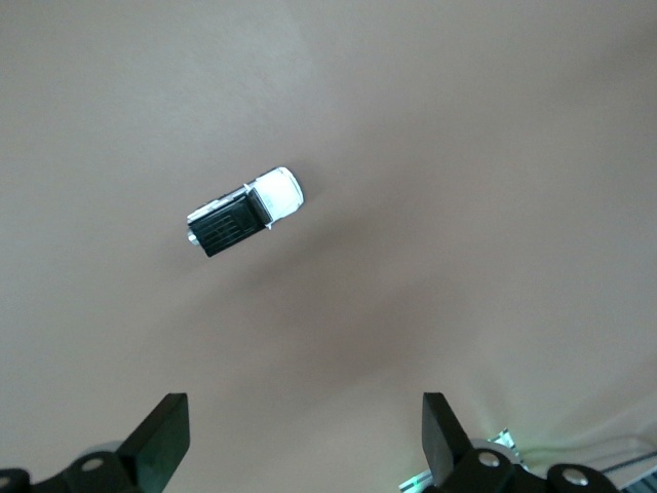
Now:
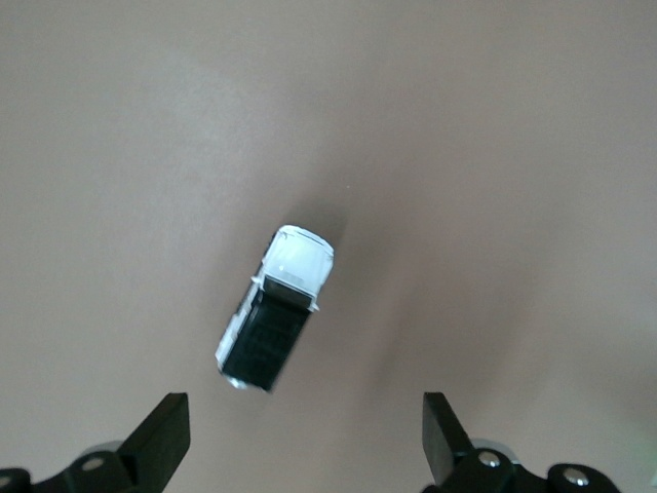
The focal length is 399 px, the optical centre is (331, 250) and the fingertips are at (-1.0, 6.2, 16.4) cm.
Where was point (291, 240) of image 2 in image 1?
[282, 178]
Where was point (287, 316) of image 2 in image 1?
[250, 220]
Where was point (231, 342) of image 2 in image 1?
[206, 212]
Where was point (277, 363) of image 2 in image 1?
[225, 243]
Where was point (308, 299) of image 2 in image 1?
[268, 219]
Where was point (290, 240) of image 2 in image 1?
[281, 178]
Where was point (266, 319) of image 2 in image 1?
[237, 213]
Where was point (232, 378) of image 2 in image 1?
[192, 233]
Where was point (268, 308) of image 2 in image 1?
[243, 207]
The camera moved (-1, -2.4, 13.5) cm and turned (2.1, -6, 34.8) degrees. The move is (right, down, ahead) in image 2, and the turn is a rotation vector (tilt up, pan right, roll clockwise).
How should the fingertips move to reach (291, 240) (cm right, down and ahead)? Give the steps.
Match in image 1: (282, 178)
Lens distortion: small
Without the rotation = (282, 178) rotated by (-2.1, 6, -34.8) degrees = (294, 221)
Disparity in y = 221 - 240 = -19 px
Pixels from centre = 221 - 250 = -29 px
Depth = (focal length · move down - pixels from centre · move ahead) / disparity = (399 · (-2.4) - (-29) · 13.5) / (-19) = (-957.6 - (-391.5)) / (-19) = -566.1 / (-19) = 29.8 cm
Right of the camera = (x - centre x) · depth / focal length = (291 - 331) · 29.8 / 399 = -3.0 cm
Down from the camera = (y - centre y) · depth / focal length = (240 - 250) · 29.8 / 399 = -0.7 cm
From the fingertips = (right, down, depth) - fingertips = (-3.0, -0.7, 29.8) - (-1.0, 6.2, 16.4) = (-2.0, -6.9, 13.4) cm
Between the fingers? no
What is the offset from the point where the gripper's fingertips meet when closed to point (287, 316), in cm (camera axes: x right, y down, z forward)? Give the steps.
Match in image 1: (250, 220)
Lens distortion: small
Without the rotation = (250, 220) rotated by (-2.1, 6, -34.8) degrees = (292, 273)
Disparity in y = 273 - 316 = -43 px
Pixels from centre = 273 - 250 = 23 px
Depth = (focal length · move down - pixels from centre · move ahead) / disparity = (399 · (-2.4) - 23 · 13.5) / (-43) = (-957.6 - 310.5) / (-43) = -1268.1 / (-43) = 29.5 cm
Right of the camera = (x - centre x) · depth / focal length = (287 - 331) · 29.5 / 399 = -3.3 cm
Down from the camera = (y - centre y) · depth / focal length = (316 - 250) · 29.5 / 399 = 4.9 cm
From the fingertips = (right, down, depth) - fingertips = (-3.3, 4.9, 29.5) - (-1.0, 6.2, 16.4) = (-2.3, -1.3, 13.1) cm
Between the fingers? no
